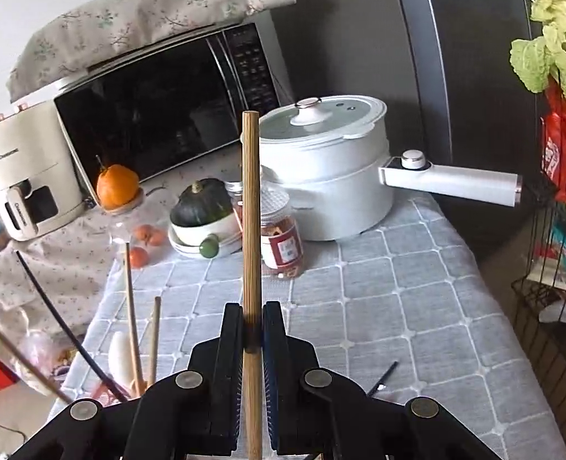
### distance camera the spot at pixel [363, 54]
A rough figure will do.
643 mm

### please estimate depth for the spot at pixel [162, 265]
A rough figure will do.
587 mm

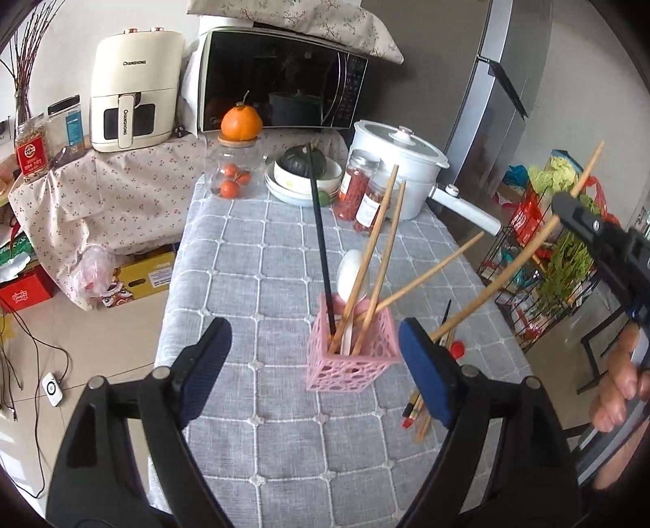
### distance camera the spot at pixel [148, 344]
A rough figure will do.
513 mm

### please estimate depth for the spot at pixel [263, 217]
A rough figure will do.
467 mm

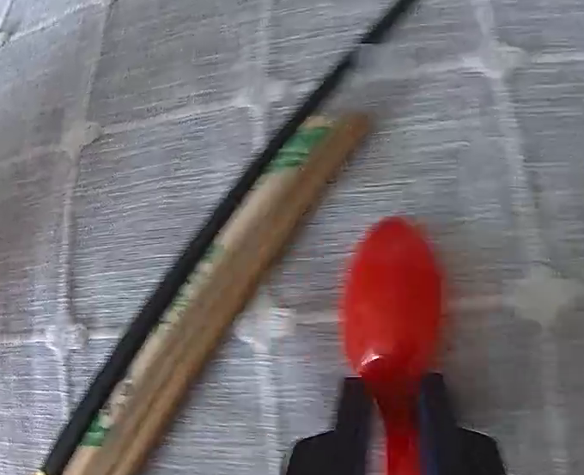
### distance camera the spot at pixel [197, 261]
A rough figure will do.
146 mm

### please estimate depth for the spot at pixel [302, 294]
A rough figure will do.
137 mm

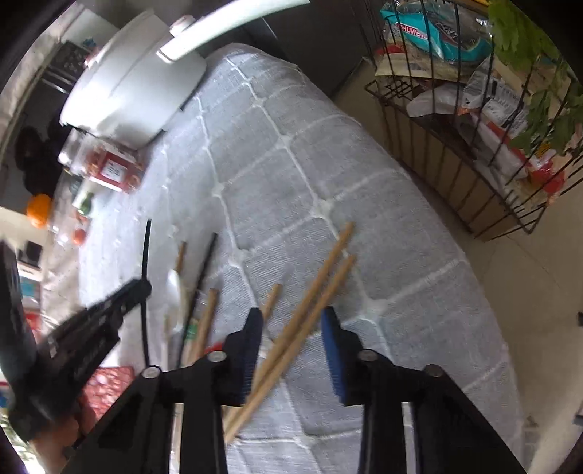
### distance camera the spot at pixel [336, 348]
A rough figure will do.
78 mm

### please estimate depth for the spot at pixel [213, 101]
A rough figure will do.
223 mm

